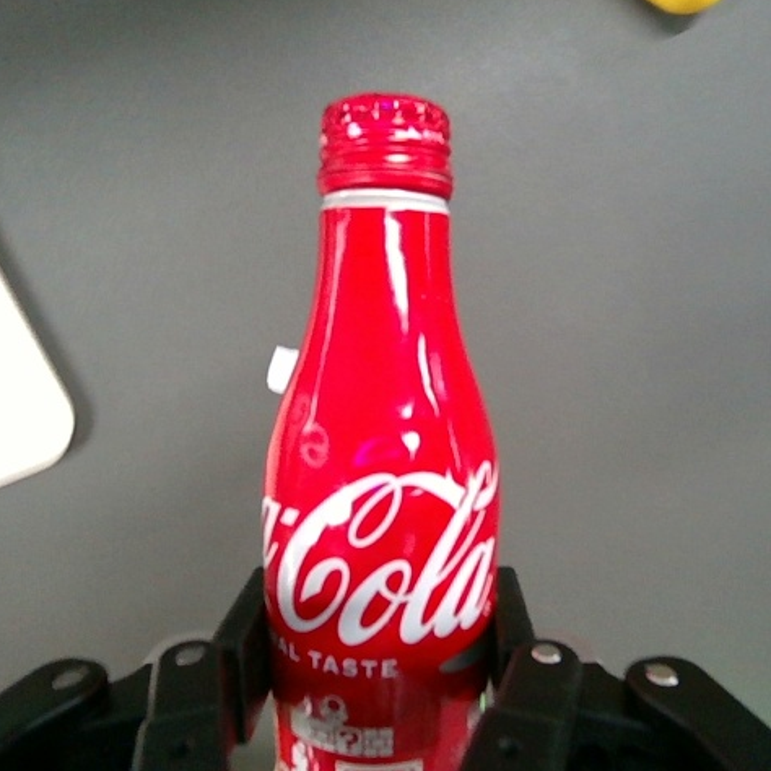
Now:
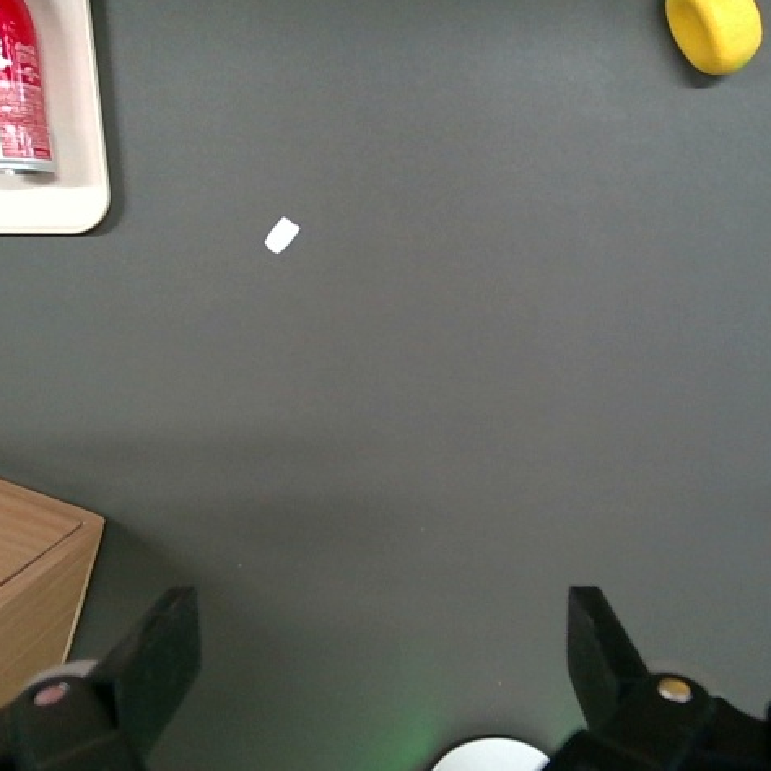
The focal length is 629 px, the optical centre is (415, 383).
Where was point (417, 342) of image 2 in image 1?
hidden
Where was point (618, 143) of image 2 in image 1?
[614, 125]
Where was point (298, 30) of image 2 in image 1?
[218, 134]
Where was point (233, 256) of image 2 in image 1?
[242, 408]
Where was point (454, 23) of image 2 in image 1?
[390, 62]
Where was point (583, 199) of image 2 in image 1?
[597, 199]
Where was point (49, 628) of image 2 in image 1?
out of view
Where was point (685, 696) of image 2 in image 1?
on the gripper
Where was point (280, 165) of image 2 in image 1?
[256, 290]
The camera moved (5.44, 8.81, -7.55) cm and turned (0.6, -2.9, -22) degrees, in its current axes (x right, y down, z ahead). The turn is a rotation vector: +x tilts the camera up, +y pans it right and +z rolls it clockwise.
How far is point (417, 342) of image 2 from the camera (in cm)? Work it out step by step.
In image 1: hidden, so can't triangulate
Depth by eye ≈ 55.0 cm
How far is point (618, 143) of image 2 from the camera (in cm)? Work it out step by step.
In image 1: (614, 125)
Lens distortion: small
Corrected for the turn = (614, 125) rotated by (-0.6, 2.9, 22) degrees = (731, 228)
Disparity in x = 731 − 618 = 113 px
Pixels from centre = 731 − 415 = 316 px
Depth = (focal length × move right − pixels from centre × move ahead) ÷ disparity = (629 × 5.44 − 316 × (-7.55)) ÷ 113 = (3421.76 − (-2385.8)) ÷ 113 = 5807.56 ÷ 113 = 51.4 cm
